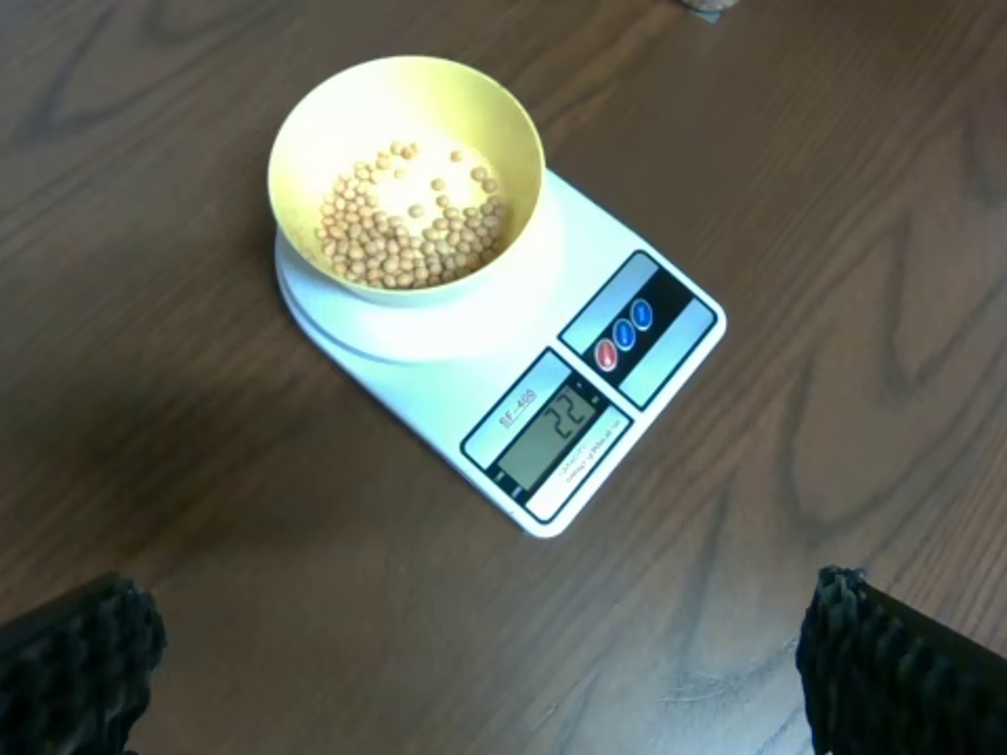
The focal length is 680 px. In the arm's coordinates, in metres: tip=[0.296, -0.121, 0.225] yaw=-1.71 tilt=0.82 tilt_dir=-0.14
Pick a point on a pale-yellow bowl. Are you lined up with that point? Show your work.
Pale-yellow bowl: at (393, 97)
Spot straight below the gripper: (481, 630)
Gap right in the picture ≈ -0.043 m
Gap up in the picture ≈ 0.237 m
Picture right, in the arm's axes = (cos(yaw), sin(yaw)) = (cos(-1.71), sin(-1.71)) = (-0.139, -0.990)
Picture up, in the arm's axes = (-sin(yaw), cos(yaw)) = (0.990, -0.139)
Move = gap right · picture right + gap up · picture up = -0.043 · (-0.139, -0.990) + 0.237 · (0.990, -0.139) = (0.241, 0.010) m
New position = tip + move = (0.296, -0.121) + (0.241, 0.010) = (0.537, -0.111) m
Distance to move = √(0.241² + 0.010²) = 0.241 m
Lined up (within 0.02 m)? 0.241 ≥ 0.02, so no
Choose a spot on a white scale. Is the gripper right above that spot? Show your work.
White scale: at (529, 374)
Spot straight below the gripper: (481, 630)
Gap right in the picture ≈ 0.022 m
Gap up in the picture ≈ 0.116 m
Picture right, in the arm's axes = (cos(yaw), sin(yaw)) = (cos(-1.71), sin(-1.71)) = (-0.139, -0.990)
Picture up, in the arm's axes = (-sin(yaw), cos(yaw)) = (0.990, -0.139)
Move = gap right · picture right + gap up · picture up = 0.022 · (-0.139, -0.990) + 0.116 · (0.990, -0.139) = (0.112, -0.038) m
New position = tip + move = (0.296, -0.121) + (0.112, -0.038) = (0.408, -0.159) m
Distance to move = √(0.112² + (-0.038)²) = 0.118 m
Lined up (within 0.02 m)? 0.118 ≥ 0.02, so no
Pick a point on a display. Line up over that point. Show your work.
Display: at (548, 437)
Spot straight below the gripper: (481, 630)
Gap right in the picture ≈ 0.031 m
Gap up in the picture ≈ 0.086 m
Picture right, in the arm's axes = (cos(yaw), sin(yaw)) = (cos(-1.71), sin(-1.71)) = (-0.139, -0.990)
Picture up, in the arm's axes = (-sin(yaw), cos(yaw)) = (0.990, -0.139)
Move = gap right · picture right + gap up · picture up = 0.031 · (-0.139, -0.990) + 0.086 · (0.990, -0.139) = (0.081, -0.043) m
New position = tip + move = (0.296, -0.121) + (0.081, -0.043) = (0.377, -0.164) m
Distance to move = √(0.081² + (-0.043)²) = 0.092 m
Already lined up (within 0.02 m)? 0.092 ≥ 0.02, so no
